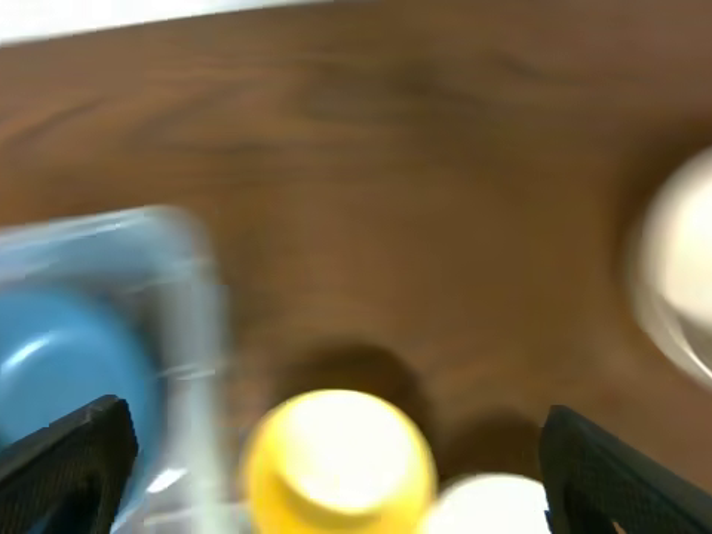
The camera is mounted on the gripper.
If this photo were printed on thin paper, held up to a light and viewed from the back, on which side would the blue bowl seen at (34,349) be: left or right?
right

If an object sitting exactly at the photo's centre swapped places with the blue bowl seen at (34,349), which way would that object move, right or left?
left

